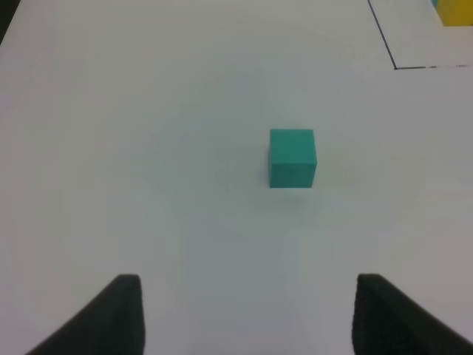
- Edge to edge, how wide is the teal cube?
- 4.2 cm
